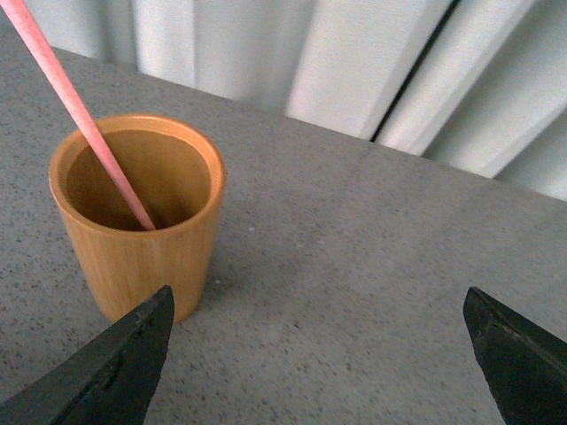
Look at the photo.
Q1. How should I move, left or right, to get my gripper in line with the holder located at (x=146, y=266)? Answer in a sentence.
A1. Relative to the end effector, the holder located at (x=146, y=266) falls on the left.

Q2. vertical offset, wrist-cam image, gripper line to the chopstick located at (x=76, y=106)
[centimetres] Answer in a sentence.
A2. In the tool frame, the up-or-down offset from the tool line to the chopstick located at (x=76, y=106) is 3 cm up.

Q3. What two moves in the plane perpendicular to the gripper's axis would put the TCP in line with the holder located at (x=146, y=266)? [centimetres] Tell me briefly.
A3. You'd move 7 cm left and 4 cm down.

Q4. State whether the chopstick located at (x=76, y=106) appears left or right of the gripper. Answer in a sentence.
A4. To bring the tool in line with the chopstick located at (x=76, y=106), nudge it left.

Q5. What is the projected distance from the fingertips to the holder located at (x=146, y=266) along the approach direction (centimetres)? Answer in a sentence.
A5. Counting only the direction the gripper points, the holder located at (x=146, y=266) is ahead of the jaw tips by 6 cm.

